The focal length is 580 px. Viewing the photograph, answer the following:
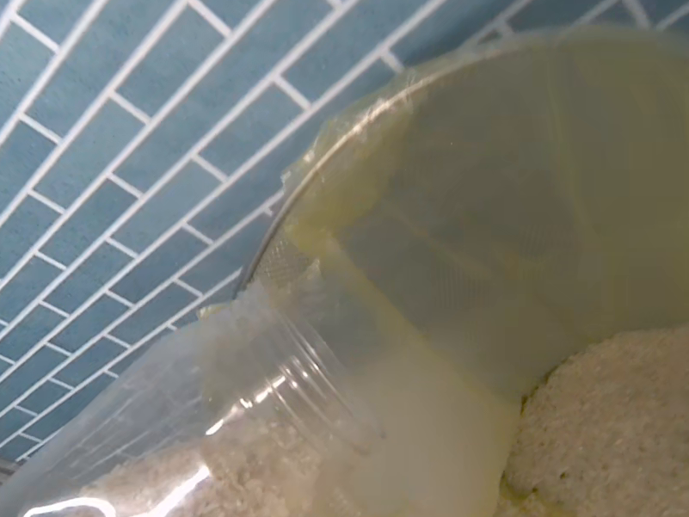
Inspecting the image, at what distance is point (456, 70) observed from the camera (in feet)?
1.03

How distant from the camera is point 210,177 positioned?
46.7 cm

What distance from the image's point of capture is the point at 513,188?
0.37 metres

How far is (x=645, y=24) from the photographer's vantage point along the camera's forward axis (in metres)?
0.44

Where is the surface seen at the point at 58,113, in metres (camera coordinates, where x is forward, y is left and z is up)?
(0.400, 0.215, 0.102)

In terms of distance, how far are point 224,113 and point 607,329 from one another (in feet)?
0.98

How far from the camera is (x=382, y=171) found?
0.36 metres

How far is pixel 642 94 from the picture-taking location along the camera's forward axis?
281mm

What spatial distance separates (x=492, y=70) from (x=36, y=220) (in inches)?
14.99

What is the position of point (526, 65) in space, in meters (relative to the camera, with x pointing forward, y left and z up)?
(0.303, -0.081, 0.086)

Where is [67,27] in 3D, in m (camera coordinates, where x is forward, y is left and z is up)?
(0.357, 0.187, 0.147)

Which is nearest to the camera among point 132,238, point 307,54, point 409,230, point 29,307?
point 409,230

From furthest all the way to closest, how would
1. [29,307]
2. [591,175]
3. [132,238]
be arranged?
[29,307]
[132,238]
[591,175]

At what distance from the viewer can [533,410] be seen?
471 millimetres

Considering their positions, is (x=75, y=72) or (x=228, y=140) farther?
(x=228, y=140)

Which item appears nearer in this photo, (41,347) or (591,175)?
(591,175)

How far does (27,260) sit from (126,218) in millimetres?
115

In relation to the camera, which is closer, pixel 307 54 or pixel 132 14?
pixel 132 14

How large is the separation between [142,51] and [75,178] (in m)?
0.13

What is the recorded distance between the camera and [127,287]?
0.55m

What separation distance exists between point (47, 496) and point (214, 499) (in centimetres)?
5.5

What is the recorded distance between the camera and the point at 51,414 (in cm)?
70.1

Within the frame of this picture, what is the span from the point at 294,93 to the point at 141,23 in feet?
0.39
